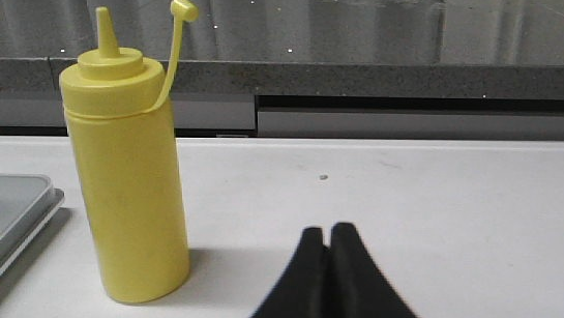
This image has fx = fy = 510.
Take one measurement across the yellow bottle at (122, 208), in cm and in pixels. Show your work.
Real span ≈ 17.5 cm
Edge pixels: (120, 300), (128, 48)
Span in the image = √((128 − 120)² + (300 − 48)²) = 252 px
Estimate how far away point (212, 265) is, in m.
0.402
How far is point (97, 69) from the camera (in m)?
0.302
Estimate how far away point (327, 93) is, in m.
0.585
